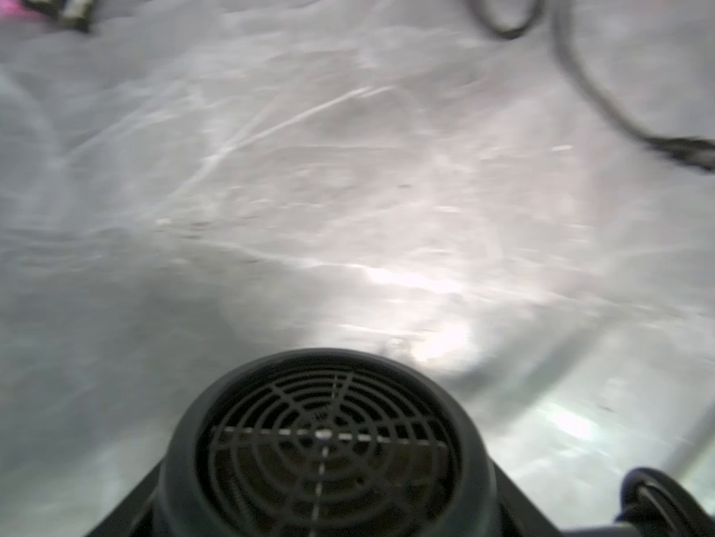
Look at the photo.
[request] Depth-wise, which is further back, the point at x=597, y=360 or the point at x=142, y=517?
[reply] The point at x=597, y=360 is the farther one.
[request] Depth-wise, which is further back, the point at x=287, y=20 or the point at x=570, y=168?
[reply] The point at x=570, y=168 is the farther one.
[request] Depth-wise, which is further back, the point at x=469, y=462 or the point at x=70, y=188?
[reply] The point at x=70, y=188 is the farther one.
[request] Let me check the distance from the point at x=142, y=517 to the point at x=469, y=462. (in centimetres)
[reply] My estimate is 7.1 cm.
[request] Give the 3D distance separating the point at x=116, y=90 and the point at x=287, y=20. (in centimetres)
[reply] I get 9.3 cm.
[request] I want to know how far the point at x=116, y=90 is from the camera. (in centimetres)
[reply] Maybe 13.2 cm.
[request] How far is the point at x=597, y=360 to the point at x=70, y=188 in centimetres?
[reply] roughly 32.0 cm
